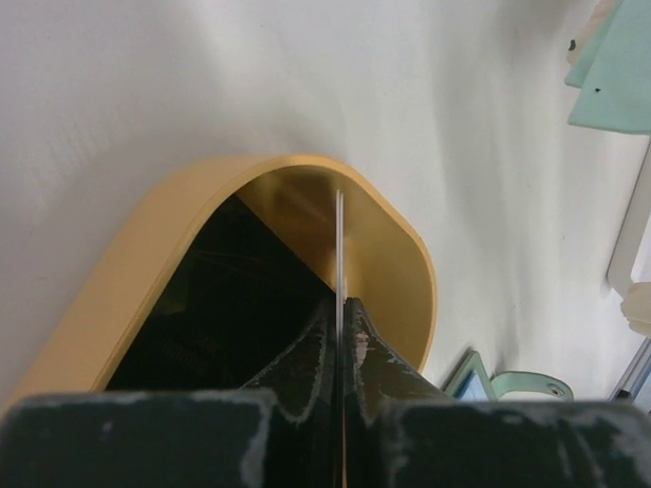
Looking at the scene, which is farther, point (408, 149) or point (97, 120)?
point (408, 149)

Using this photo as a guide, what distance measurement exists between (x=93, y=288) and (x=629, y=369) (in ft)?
1.974

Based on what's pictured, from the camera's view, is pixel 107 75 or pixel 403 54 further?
pixel 403 54

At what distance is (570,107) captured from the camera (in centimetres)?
29.6

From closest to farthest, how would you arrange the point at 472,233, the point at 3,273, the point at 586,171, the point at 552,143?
the point at 3,273 < the point at 472,233 < the point at 552,143 < the point at 586,171

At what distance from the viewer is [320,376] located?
8.2cm

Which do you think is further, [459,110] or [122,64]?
[459,110]

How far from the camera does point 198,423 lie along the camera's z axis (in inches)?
1.27

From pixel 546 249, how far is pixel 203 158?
0.259 metres

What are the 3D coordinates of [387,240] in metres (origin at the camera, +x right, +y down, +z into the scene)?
(0.021, -0.001, 0.151)

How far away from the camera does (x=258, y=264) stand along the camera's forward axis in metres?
0.134

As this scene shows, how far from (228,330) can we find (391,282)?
0.063m

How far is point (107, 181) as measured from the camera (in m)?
0.123

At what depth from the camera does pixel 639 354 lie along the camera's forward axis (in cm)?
53.9

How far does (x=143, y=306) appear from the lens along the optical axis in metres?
0.091

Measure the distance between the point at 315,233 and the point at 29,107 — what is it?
3.43 inches

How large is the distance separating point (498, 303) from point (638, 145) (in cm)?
25.4

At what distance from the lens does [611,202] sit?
37.8 centimetres

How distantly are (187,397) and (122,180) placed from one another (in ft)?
0.347

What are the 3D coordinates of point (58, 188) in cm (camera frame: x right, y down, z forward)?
(-6.6, -1.4, 11.6)

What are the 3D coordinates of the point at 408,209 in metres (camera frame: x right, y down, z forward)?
(0.038, -0.015, 0.205)

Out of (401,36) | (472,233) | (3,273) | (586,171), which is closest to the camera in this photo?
(3,273)

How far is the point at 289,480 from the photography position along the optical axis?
0.149 feet
